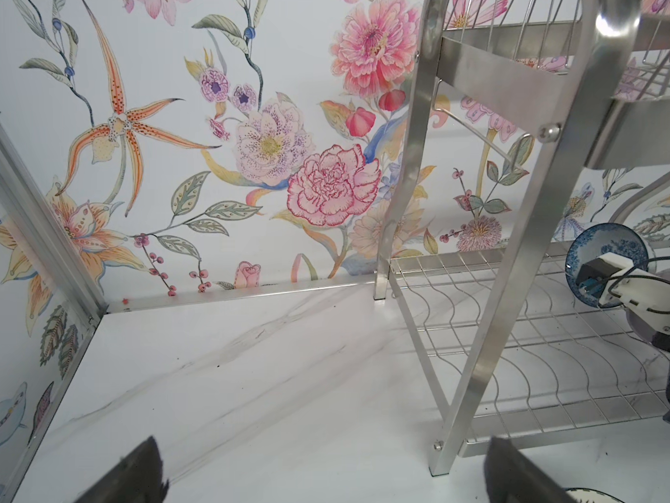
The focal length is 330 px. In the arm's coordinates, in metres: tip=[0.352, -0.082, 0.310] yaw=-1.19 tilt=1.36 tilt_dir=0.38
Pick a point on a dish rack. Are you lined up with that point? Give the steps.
Dish rack: pixel (486, 327)
Where the gripper would land if it went straight down: below the picture
Error right in the picture ≈ 0.115 m
Error up in the picture ≈ 0.113 m
Picture right, in the arm's axes = (cos(yaw), sin(yaw)) = (cos(-1.19), sin(-1.19)) = (0.372, -0.928)
Picture up, in the arm's axes = (-sin(yaw), cos(yaw)) = (0.928, 0.372)
Move = error right × picture right + error up × picture up = 0.115 × (0.372, -0.928) + 0.113 × (0.928, 0.372) = (0.148, -0.065) m
New position = tip + move = (0.352, -0.082) + (0.148, -0.065) = (0.500, -0.147) m
Distance to move = √(0.148² + (-0.065)²) = 0.162 m
Lined up (within 0.02 m)? 0.162 ≥ 0.02, so no
